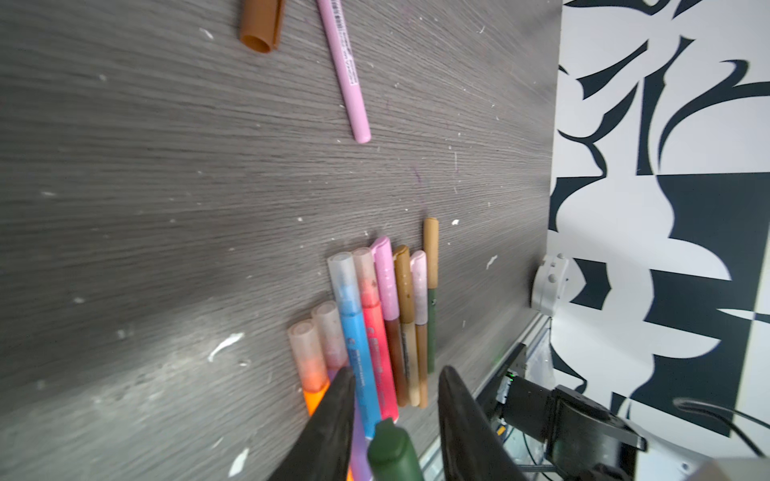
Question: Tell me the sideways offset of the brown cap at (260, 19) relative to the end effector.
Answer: left 2.3 in

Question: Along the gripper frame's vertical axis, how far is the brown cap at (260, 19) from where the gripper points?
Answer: up 4.4 in

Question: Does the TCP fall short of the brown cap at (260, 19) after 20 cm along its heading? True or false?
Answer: false

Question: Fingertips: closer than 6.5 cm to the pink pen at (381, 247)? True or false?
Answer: false

